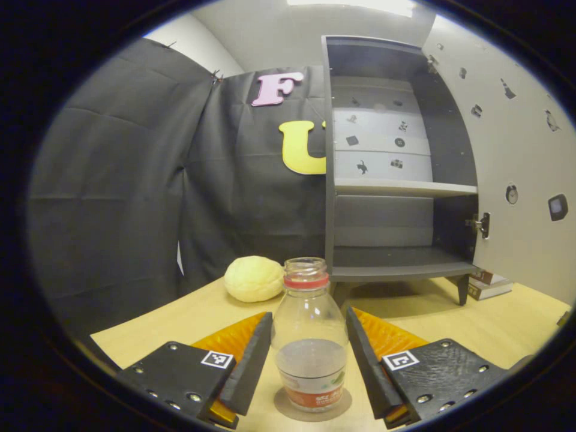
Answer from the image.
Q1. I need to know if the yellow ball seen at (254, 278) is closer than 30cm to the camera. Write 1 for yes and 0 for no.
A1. 0

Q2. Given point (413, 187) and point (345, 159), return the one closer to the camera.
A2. point (413, 187)

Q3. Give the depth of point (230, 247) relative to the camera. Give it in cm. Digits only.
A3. 90.4

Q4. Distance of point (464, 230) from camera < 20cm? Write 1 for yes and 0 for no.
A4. 0

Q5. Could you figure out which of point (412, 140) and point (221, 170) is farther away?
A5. point (221, 170)

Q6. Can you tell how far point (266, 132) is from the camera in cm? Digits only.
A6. 82.6

